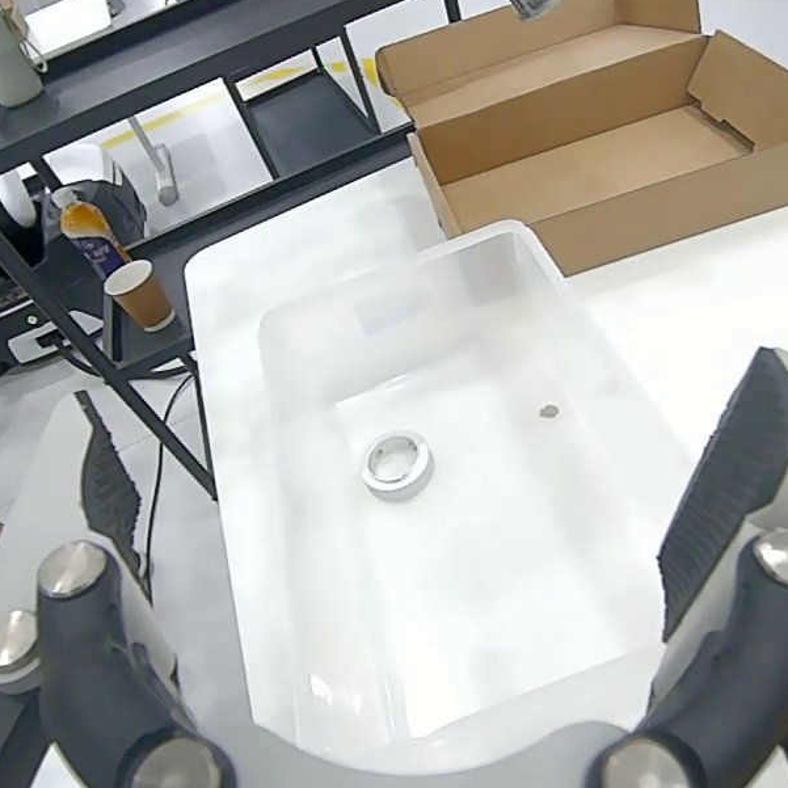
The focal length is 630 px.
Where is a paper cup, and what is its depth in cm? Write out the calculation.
Location: (135, 286)
Opposite edges: (123, 266), (155, 329)
Span in pixels = sqrt((155 - 123)**2 + (329 - 266)**2) = 71 px
Actual span ~ 12.5 cm
Depth = focal length * actual span / span in pixels = 630 * 12.5 / 71 = 110.9 cm
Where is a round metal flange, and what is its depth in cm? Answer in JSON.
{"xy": [397, 464], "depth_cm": 42.7}
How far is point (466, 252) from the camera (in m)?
0.439
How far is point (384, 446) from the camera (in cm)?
43.4
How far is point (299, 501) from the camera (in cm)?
35.3
